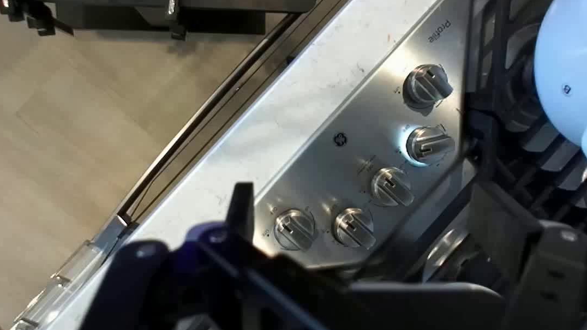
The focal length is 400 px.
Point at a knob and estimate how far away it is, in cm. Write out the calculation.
Position in the image: (354, 235)
Edges: (334, 225), (372, 229)
Size in pixels = √((372 - 334)² + (229 - 225)²) = 38 px
Physical size ≈ 4.2 cm
Distance from the camera = focal length · physical size / size in pixels = 400 · 4.2 / 38 = 44.2 cm
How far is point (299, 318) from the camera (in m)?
0.080
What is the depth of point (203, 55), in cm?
132.4
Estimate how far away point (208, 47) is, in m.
1.323
